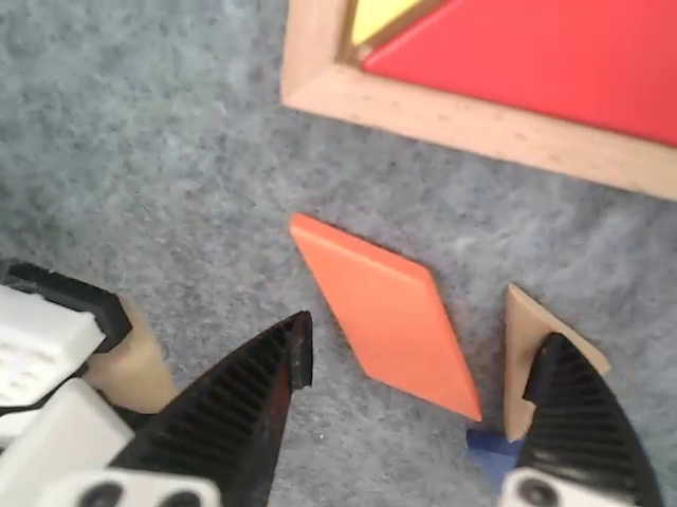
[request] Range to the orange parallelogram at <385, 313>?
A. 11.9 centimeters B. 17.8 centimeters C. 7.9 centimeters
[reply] A. 11.9 centimeters
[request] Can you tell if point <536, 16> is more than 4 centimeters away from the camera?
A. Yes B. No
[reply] A. Yes
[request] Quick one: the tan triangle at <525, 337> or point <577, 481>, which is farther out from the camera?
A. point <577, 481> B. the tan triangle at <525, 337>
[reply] B. the tan triangle at <525, 337>
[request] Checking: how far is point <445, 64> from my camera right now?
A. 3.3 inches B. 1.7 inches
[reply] A. 3.3 inches
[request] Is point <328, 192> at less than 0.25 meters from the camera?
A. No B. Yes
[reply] B. Yes
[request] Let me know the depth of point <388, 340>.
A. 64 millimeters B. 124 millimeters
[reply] B. 124 millimeters
